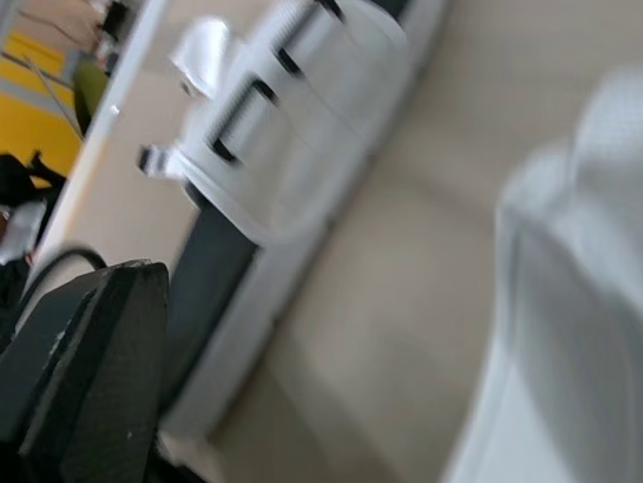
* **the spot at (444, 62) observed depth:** 213 mm
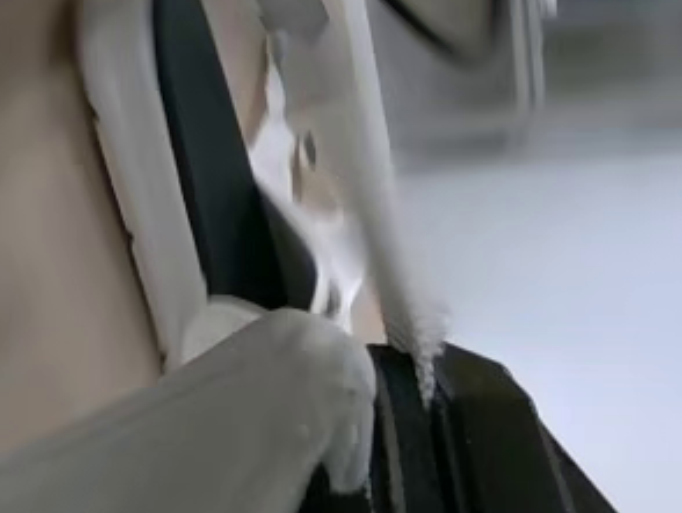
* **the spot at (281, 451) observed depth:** 64 mm
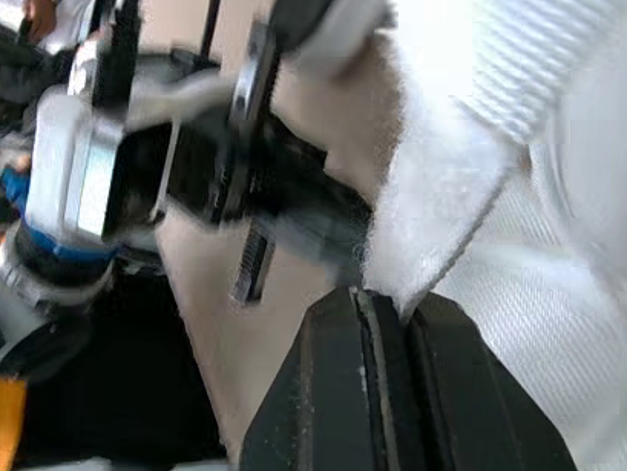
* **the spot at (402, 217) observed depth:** 79 mm
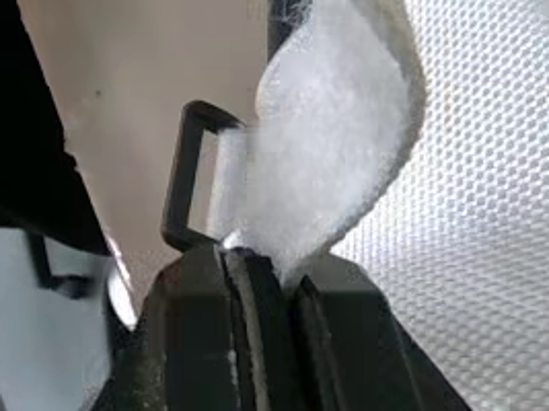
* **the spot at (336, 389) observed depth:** 66 mm
